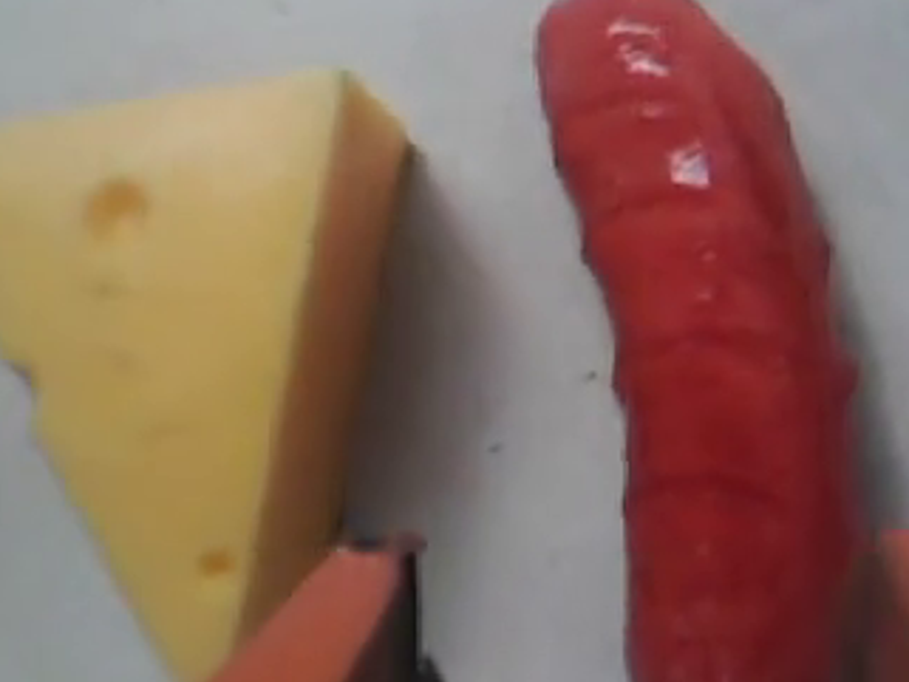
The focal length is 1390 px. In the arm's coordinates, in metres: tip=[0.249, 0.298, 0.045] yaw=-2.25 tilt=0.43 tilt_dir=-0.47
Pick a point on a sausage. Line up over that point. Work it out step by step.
Sausage: at (698, 411)
Where the gripper would land: (665, 579)
Offset right in the image ≈ 0.003 m
Offset up in the image ≈ 0.018 m
Image right, in the arm's axes = (cos(yaw), sin(yaw)) = (cos(-2.25), sin(-2.25)) = (-0.628, -0.778)
Image up, in the arm's axes = (-sin(yaw), cos(yaw)) = (0.778, -0.628)
Move = offset right · image right + offset up · image up = 0.003 · (-0.628, -0.778) + 0.018 · (0.778, -0.628) = (0.012, -0.014) m
Target = tip + move = (0.249, 0.298) + (0.012, -0.014) = (0.261, 0.284) m
Distance to move = √(0.012² + (-0.014)²) = 0.018 m
Already lined up (within 0.02 m)? 0.018 < 0.02, so yes
